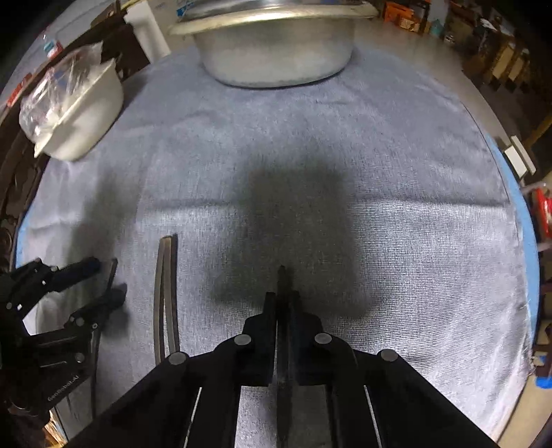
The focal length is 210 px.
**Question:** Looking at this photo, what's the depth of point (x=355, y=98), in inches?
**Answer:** Estimated at 6.4 inches.

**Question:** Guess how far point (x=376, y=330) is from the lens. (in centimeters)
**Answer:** Maybe 11.3 centimeters.

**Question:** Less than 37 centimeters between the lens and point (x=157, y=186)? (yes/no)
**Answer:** yes

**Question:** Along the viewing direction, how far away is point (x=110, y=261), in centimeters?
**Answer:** Approximately 14.0 centimeters.

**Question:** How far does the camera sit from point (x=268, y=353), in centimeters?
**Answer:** 7.2 centimeters or so.

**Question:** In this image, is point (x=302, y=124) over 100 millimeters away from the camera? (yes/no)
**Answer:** yes

